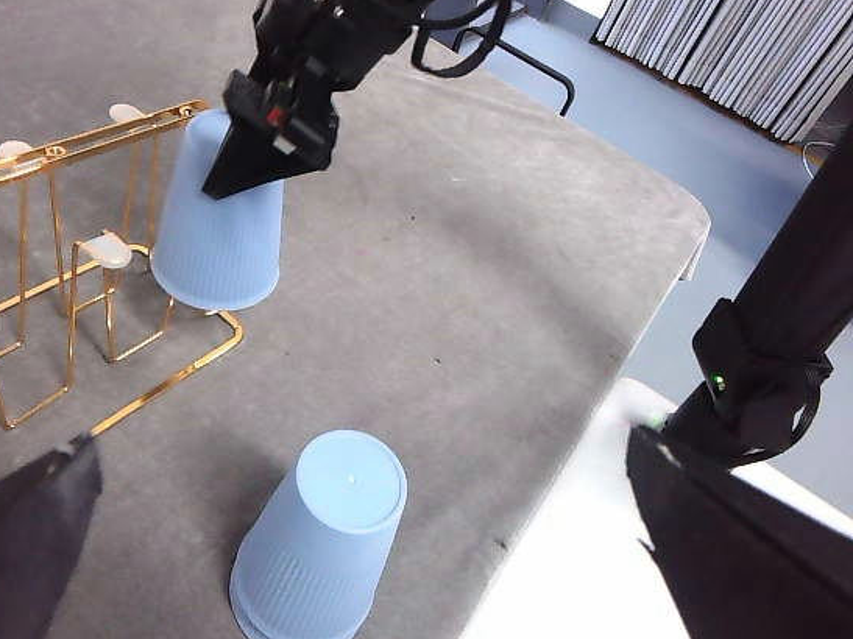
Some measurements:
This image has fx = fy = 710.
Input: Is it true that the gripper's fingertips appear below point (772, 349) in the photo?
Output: Yes.
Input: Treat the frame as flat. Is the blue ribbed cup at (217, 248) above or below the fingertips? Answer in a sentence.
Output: The blue ribbed cup at (217, 248) appears above the fingertips in the frame.
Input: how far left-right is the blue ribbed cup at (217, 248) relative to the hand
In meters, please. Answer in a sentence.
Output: Lining my fingers up with the blue ribbed cup at (217, 248) takes a sideways move of 0.092 m to the left.
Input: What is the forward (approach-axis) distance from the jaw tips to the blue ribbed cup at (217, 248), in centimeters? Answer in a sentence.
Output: Ignoring sideways offset, the blue ribbed cup at (217, 248) is ahead of the fingertips along the approach axis by 30.6 cm.
